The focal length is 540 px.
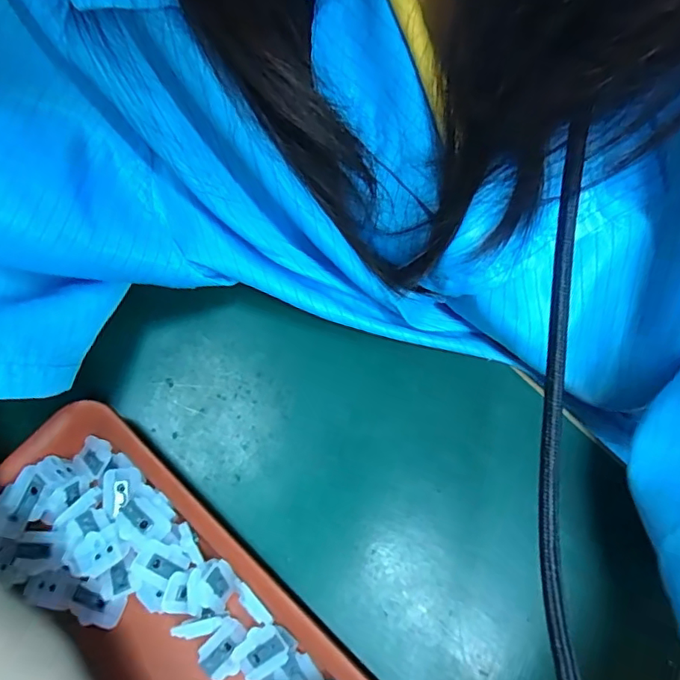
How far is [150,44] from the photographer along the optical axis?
182 millimetres

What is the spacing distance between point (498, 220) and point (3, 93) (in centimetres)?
19.3

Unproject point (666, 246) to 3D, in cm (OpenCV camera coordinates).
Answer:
(12.0, -3.4, 20.2)

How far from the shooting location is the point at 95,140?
0.230 meters

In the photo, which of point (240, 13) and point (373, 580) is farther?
point (373, 580)

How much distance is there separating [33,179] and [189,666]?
207 millimetres

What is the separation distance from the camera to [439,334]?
25.1cm

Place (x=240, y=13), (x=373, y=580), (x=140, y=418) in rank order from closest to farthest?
(x=240, y=13) → (x=373, y=580) → (x=140, y=418)

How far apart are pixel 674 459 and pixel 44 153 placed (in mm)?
259

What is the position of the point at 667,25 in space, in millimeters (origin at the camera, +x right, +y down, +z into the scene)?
(83, -80, 143)

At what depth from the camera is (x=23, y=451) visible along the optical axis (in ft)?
0.748

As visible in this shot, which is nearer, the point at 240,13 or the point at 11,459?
the point at 240,13

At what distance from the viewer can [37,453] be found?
0.230 meters

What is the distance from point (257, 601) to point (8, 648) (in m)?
0.089

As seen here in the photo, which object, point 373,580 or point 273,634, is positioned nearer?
point 273,634

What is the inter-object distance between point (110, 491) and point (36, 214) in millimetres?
117

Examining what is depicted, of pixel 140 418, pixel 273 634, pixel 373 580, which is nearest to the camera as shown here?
pixel 273 634

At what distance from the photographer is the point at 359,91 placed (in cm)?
19.4

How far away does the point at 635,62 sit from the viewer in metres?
0.150

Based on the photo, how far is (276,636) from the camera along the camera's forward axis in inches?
8.07

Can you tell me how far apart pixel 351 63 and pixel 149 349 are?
0.155m

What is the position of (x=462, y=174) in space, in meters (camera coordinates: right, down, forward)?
(0.043, -0.058, 0.193)

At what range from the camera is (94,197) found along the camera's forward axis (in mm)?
226
